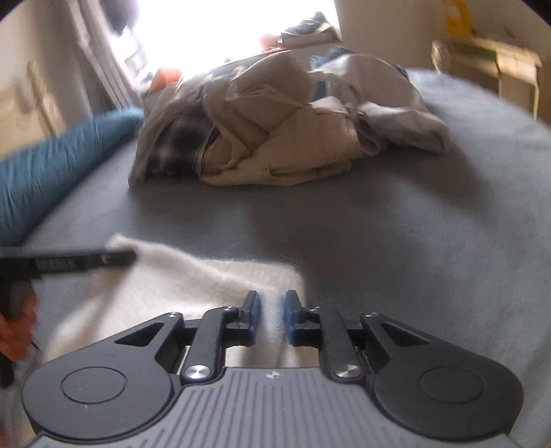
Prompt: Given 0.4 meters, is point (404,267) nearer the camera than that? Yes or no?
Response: Yes

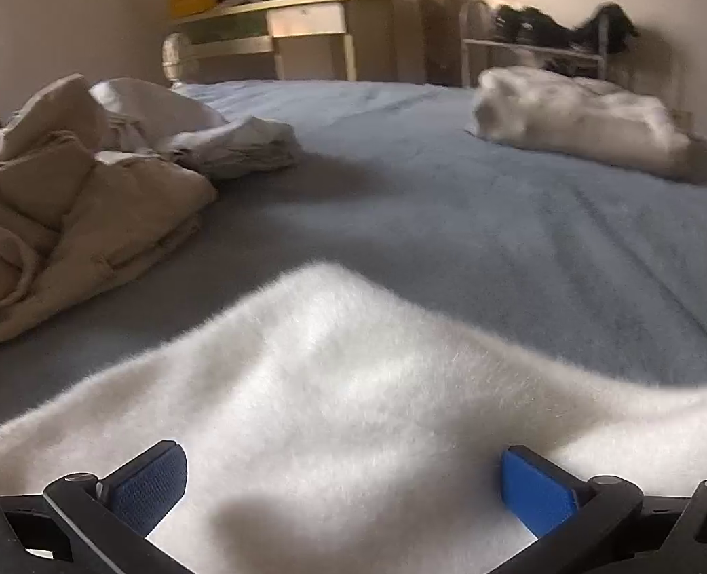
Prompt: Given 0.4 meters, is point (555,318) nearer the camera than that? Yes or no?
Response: Yes

